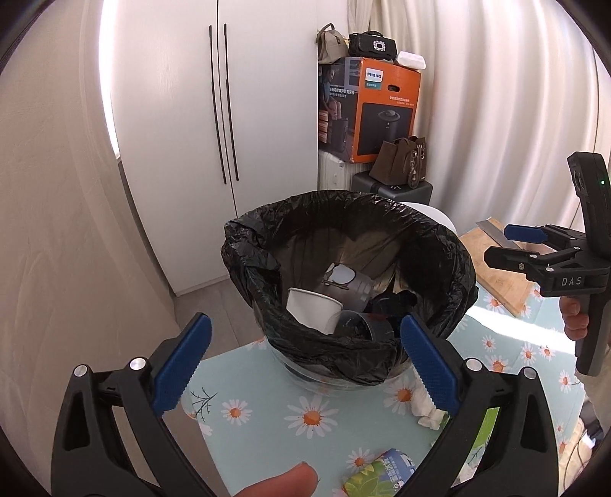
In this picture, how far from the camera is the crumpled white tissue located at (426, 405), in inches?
About 8.7 in.
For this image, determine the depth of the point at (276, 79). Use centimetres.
It's 88.9 cm away.
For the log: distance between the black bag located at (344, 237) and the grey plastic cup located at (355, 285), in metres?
Looks like 0.081 m.
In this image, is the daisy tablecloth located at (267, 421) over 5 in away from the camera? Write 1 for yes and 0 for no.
1
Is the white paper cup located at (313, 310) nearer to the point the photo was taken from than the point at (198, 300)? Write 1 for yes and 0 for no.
1
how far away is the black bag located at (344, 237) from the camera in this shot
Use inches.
The camera is 14.6 in from the black bag located at (344, 237).
